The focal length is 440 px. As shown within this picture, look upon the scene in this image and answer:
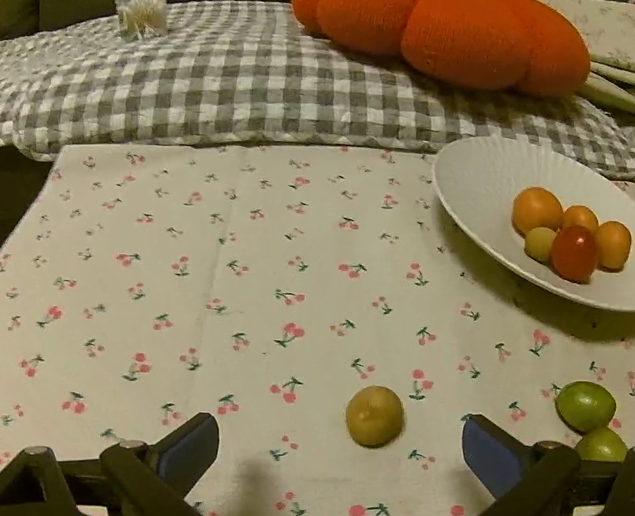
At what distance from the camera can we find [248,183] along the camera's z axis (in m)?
0.36

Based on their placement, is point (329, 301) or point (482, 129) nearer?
point (329, 301)

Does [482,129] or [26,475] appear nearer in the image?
[26,475]

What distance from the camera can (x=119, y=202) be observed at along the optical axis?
0.33 metres

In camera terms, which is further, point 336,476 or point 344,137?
point 344,137

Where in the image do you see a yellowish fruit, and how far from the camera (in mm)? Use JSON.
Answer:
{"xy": [374, 414], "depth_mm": 189}

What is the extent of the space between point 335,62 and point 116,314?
12.81 inches

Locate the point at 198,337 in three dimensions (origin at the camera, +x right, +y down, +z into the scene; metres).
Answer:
(-0.067, 0.043, 0.238)

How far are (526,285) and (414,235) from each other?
3.45 inches

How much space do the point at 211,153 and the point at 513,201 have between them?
0.26 m

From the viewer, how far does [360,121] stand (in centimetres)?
39.7

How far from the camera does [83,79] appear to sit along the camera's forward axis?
393 millimetres

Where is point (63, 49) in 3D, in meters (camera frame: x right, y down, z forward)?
(-0.424, -0.363, 0.587)

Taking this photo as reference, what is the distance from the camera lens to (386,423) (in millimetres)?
189

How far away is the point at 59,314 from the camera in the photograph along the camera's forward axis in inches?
9.53

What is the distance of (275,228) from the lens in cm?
31.4

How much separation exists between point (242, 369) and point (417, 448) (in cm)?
9.9

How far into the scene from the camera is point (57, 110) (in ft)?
1.24
